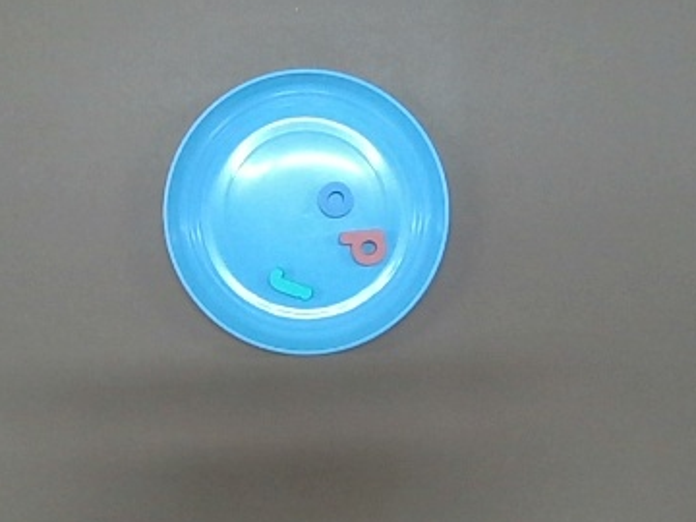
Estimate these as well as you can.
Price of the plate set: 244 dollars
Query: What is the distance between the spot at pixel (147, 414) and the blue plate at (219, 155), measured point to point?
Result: It's about 19.8 cm.
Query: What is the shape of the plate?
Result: Round
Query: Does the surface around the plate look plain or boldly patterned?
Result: It looks plain, with no bold pattern.
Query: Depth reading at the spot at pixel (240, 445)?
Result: That's 55.0 cm.
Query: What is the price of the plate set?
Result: 244 dollars
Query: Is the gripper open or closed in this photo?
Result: It can't be told, because no gripper is visible in the photo.
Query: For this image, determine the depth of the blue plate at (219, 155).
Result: The blue plate at (219, 155) sits about 52.9 cm away.
